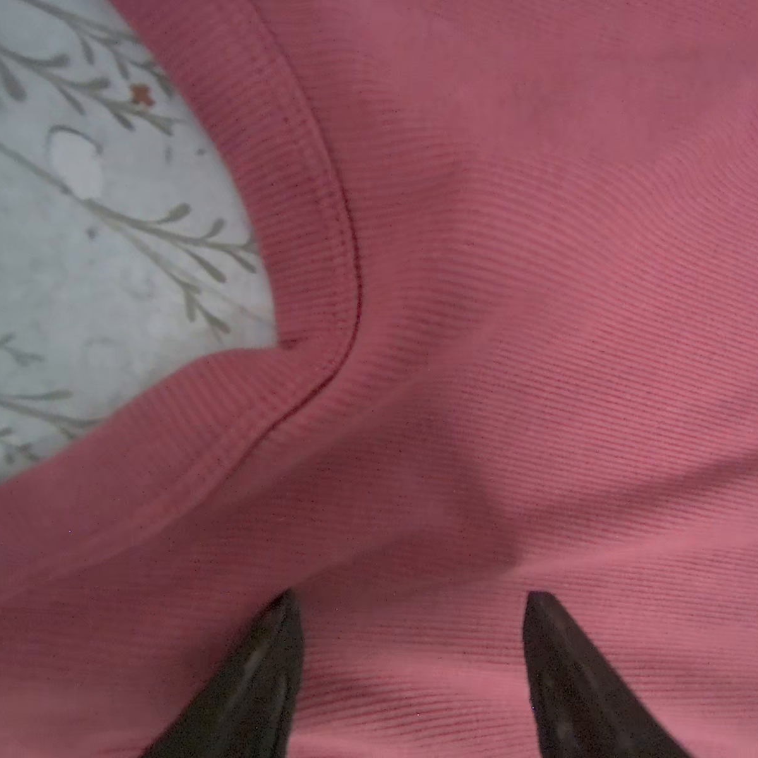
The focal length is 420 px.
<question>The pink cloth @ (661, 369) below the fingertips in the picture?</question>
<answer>No.</answer>
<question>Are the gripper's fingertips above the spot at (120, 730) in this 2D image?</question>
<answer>Yes.</answer>
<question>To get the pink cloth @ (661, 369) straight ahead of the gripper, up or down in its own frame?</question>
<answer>It's up.</answer>
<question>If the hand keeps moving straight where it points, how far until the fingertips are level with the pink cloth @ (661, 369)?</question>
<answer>24 millimeters from the fingertips.</answer>
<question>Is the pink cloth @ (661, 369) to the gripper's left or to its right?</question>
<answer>Right.</answer>
